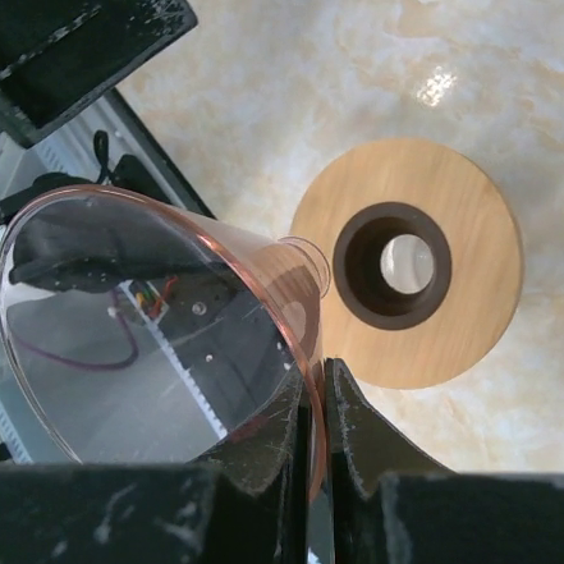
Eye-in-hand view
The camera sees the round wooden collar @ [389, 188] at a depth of 234 mm.
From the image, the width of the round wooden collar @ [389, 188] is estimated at 91 mm.
